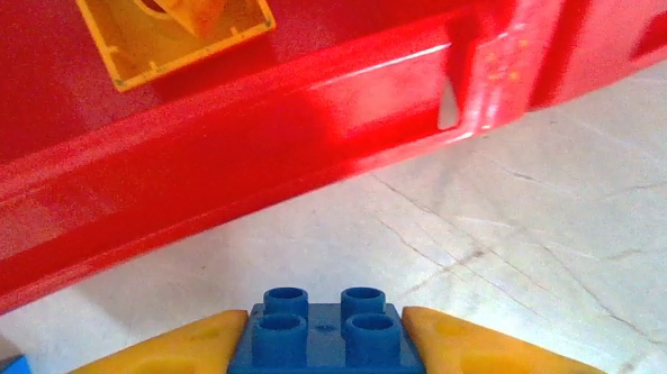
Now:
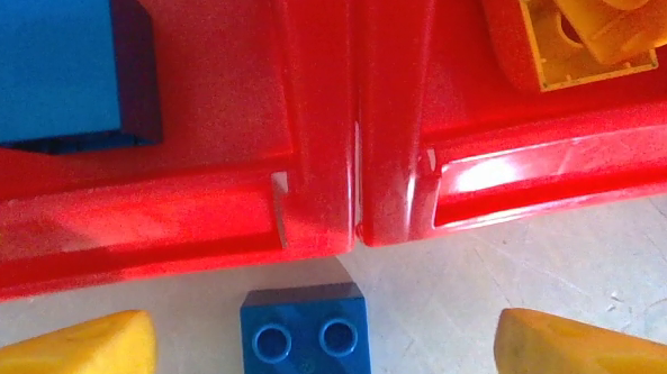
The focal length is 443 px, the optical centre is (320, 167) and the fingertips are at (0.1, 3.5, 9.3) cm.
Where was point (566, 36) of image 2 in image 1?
[148, 8]
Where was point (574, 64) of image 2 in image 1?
[164, 44]
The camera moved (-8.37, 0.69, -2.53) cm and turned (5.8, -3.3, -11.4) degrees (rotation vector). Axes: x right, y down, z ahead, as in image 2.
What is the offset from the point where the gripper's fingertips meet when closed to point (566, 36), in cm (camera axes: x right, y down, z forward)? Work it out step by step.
In image 1: (148, 8)
Lens distortion: small
With the camera's turn undone = (148, 8) rotated by (-5.8, 3.3, 11.4) degrees = (210, 33)
Disparity in x = 210 − 566 = -356 px
Pixels from centre = 210 − 320 = -110 px
Depth = (focal length × move right − pixels from centre × move ahead) ÷ disparity = (443 × (-8.37) − (-110) × (-2.53)) ÷ (-356) = (-3707.91 − 278.3) ÷ (-356) = -3986.21 ÷ (-356) = 11.2 cm
Right of the camera = (x − centre x) × depth ÷ focal length = (566 − 320) × 11.2 ÷ 443 = 6.2 cm
Down from the camera = (y − centre y) × depth ÷ focal length = (36 − 167) × 11.2 ÷ 443 = -3.3 cm
From the fingertips = (right, down, depth) − fingertips = (6.2, -3.3, 11.2) − (0.1, 3.5, 9.3) = (6.1, -6.8, 1.9) cm
Is that point where the fingertips would close? no
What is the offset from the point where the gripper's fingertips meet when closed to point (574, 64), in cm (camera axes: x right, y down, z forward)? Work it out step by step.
In image 1: (164, 44)
Lens distortion: small
With the camera's turn undone = (164, 44) rotated by (-5.8, 3.3, 11.4) degrees = (217, 68)
Disparity in x = 217 − 574 = -357 px
Pixels from centre = 217 − 320 = -103 px
Depth = (focal length × move right − pixels from centre × move ahead) ÷ disparity = (443 × (-8.37) − (-103) × (-2.53)) ÷ (-357) = (-3707.91 − 260.59) ÷ (-357) = -3968.5 ÷ (-357) = 11.1 cm
Right of the camera = (x − centre x) × depth ÷ focal length = (574 − 320) × 11.1 ÷ 443 = 6.4 cm
Down from the camera = (y − centre y) × depth ÷ focal length = (64 − 167) × 11.1 ÷ 443 = -2.6 cm
From the fingertips = (right, down, depth) − fingertips = (6.4, -2.6, 11.1) − (0.1, 3.5, 9.3) = (6.3, -6.1, 1.8) cm
Is that point where the fingertips would close? no
